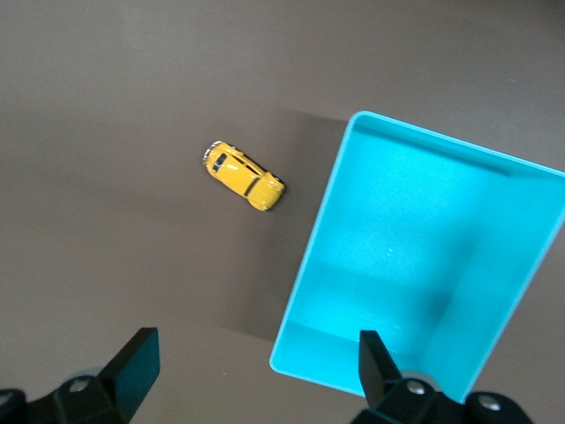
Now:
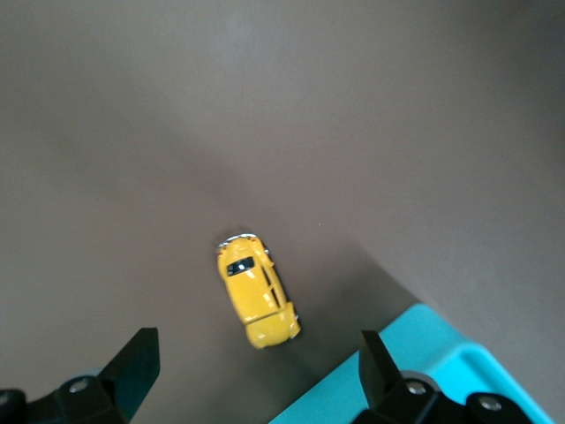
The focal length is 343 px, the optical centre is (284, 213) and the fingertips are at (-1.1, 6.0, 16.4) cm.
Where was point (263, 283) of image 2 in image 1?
[240, 165]
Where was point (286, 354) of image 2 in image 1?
[285, 208]
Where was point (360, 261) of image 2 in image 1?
[297, 119]
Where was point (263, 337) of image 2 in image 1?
[263, 202]
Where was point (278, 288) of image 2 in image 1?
[253, 165]
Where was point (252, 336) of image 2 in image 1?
[255, 204]
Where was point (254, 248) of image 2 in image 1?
[223, 148]
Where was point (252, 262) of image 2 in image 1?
[225, 156]
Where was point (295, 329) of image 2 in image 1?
[278, 185]
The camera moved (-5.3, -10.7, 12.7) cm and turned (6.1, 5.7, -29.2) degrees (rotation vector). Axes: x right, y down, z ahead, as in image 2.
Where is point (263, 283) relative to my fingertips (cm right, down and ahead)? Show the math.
Same point in image 1: (240, 165)
Lens distortion: small
With the camera's turn undone = (240, 165) rotated by (-6.1, -5.7, 29.2) degrees = (227, 176)
Shift in y = 176 - 283 = -107 px
Pixels from centre = 176 - 213 = -37 px
Depth = (focal length * move down - pixels from centre * move ahead) / shift = (343 * (-10.7) - (-37) * 12.7) / (-107) = (-3670.1 - (-469.9)) / (-107) = -3200.2 / (-107) = 29.9 cm
Right of the camera = (x - centre x) * depth / focal length = (263 - 284) * 29.9 / 343 = -1.8 cm
Down from the camera = (y - centre y) * depth / focal length = (283 - 213) * 29.9 / 343 = 6.1 cm
From the fingertips = (right, down, depth) - fingertips = (-1.8, 6.1, 29.9) - (-1.1, 6.0, 16.4) = (-0.7, 0.1, 13.5) cm
Between the fingers? no
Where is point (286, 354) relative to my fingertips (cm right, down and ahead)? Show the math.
Same point in image 1: (285, 208)
Lens distortion: small
With the camera's turn undone = (285, 208) rotated by (-6.1, -5.7, 29.2) degrees = (245, 236)
Shift in y = 236 - 354 = -118 px
Pixels from centre = 236 - 213 = 23 px
Depth = (focal length * move down - pixels from centre * move ahead) / shift = (343 * (-10.7) - 23 * 12.7) / (-118) = (-3670.1 - 292.1) / (-118) = -3962.2 / (-118) = 33.6 cm
Right of the camera = (x - centre x) * depth / focal length = (286 - 284) * 33.6 / 343 = 0.2 cm
Down from the camera = (y - centre y) * depth / focal length = (354 - 213) * 33.6 / 343 = 13.8 cm
From the fingertips = (right, down, depth) - fingertips = (0.2, 13.8, 33.6) - (-1.1, 6.0, 16.4) = (1.3, 7.8, 17.2) cm
Between the fingers? no
